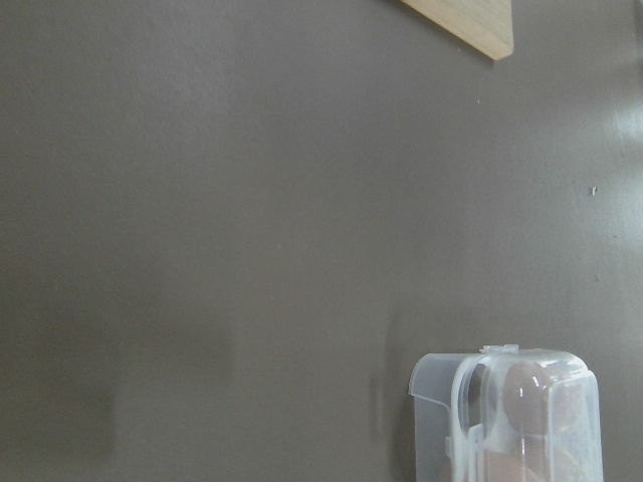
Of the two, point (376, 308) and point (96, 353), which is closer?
point (96, 353)

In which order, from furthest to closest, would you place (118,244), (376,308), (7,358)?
(376,308) > (118,244) > (7,358)

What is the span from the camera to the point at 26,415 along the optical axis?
153 millimetres

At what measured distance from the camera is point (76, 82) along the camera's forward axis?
173 mm

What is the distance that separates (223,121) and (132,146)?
0.044m

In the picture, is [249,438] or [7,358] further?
[249,438]

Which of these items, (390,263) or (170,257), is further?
(390,263)

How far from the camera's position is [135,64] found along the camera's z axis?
18.8 centimetres

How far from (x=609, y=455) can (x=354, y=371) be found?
1.140 ft

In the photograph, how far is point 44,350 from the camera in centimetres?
15.8

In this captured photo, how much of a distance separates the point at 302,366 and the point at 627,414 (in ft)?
1.405

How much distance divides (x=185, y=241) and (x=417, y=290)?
15.0 cm

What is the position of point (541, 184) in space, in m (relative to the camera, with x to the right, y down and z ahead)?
(0.191, -0.052, 0.408)

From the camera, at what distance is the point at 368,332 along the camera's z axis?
255 millimetres

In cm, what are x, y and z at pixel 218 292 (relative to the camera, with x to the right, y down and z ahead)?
(-4.4, 2.1, 20.1)

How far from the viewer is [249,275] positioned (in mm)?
211

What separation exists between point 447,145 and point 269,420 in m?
0.215

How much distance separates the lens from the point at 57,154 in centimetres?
16.6

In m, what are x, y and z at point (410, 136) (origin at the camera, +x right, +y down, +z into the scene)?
(0.056, -0.068, 0.297)

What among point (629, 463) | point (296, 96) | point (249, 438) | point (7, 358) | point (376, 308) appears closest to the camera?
point (7, 358)

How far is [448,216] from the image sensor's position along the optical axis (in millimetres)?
314

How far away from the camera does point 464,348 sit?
1.017 ft

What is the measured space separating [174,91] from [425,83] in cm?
18.0
